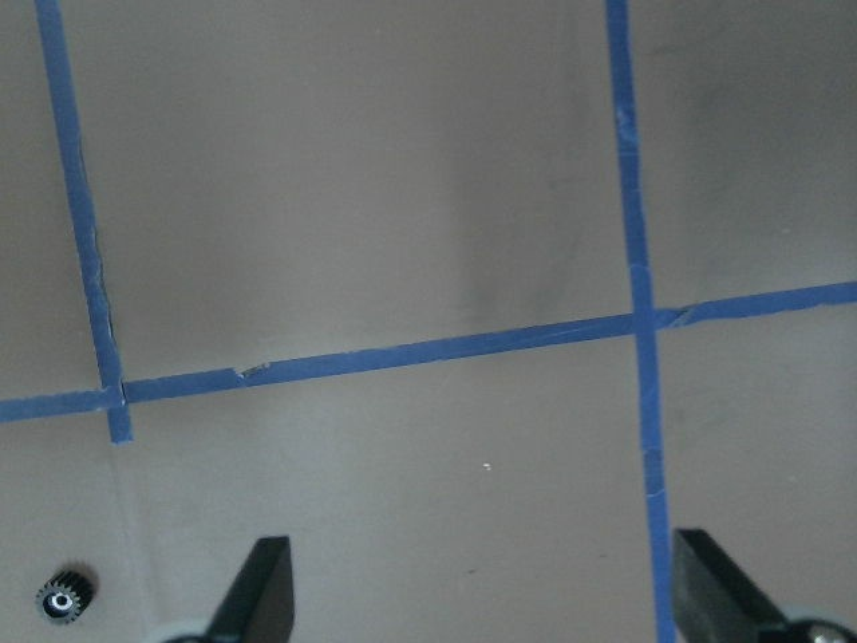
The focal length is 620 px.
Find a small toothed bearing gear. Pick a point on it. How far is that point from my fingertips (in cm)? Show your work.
Where the fingertips would meet: at (477, 545), depth ≈ 16.0 cm
Small toothed bearing gear: at (63, 596), depth ≈ 32.9 cm
Ahead = object depth − fingertip depth = 32.9 − 16.0 = 16.9 cm
Right of the fingertips ≈ -20.7 cm
Down from the fingertips ≈ 8.9 cm
Distance = √(ahead² + right² + down²) = √(16.9² + (-20.7)² + 8.9²) = 28.2 cm
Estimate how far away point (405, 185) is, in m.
0.320
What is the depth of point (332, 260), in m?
0.322
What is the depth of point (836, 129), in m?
0.329
